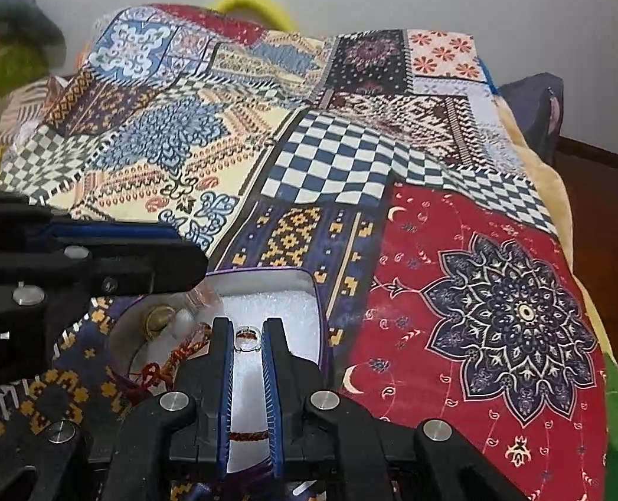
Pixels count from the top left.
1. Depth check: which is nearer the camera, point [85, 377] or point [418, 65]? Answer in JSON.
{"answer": "point [85, 377]"}
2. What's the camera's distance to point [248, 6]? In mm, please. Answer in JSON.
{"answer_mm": 1090}
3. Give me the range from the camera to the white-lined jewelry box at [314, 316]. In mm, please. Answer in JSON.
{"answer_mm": 163}
